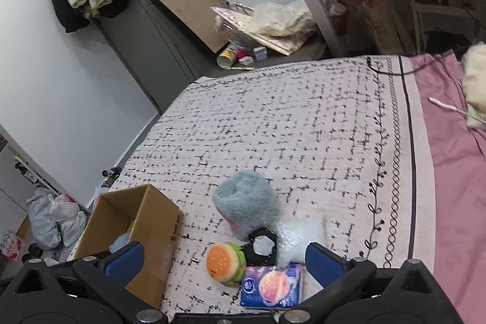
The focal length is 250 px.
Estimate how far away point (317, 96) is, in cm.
48.4
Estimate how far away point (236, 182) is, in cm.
34.9
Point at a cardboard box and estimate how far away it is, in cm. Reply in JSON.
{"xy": [141, 210], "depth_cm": 36.1}
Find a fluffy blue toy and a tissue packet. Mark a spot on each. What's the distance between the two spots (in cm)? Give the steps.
Fluffy blue toy: pixel (245, 200), depth ≈ 31.8 cm
Tissue packet: pixel (266, 287), depth ≈ 27.3 cm
Difference in the image plane ≈ 10.2 cm
Depth difference = 31.8 − 27.3 = 4.5 cm
Distance = √(difference in the image plane² + depth difference²) = √(10.2² + 4.5²) = 11.1 cm
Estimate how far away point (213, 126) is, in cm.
59.6
